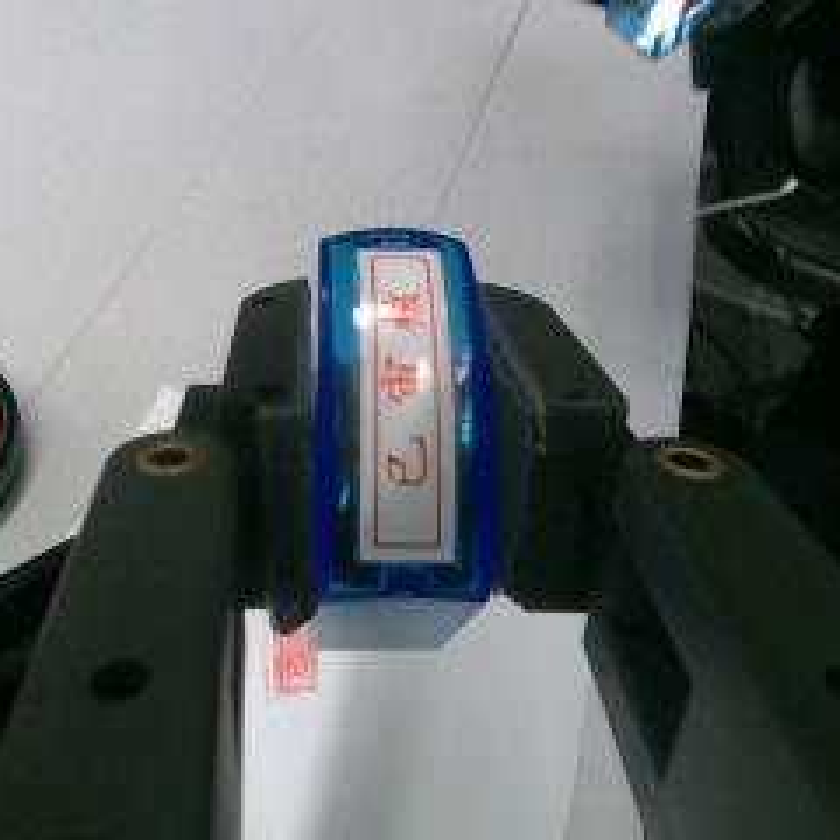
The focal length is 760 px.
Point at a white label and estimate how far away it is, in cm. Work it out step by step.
Position in the image: (404, 516)
Edge pixels: (404, 253), (409, 561)
Apparent size = √((409 − 404)² + (561 − 253)²) = 308 px
True size ≈ 4.1 cm
Depth = focal length × true size ÷ apparent size = 760 × 4.1 ÷ 308 = 10.1 cm
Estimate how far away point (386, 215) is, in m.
0.303
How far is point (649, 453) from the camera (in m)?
0.080
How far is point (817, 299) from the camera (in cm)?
78.9
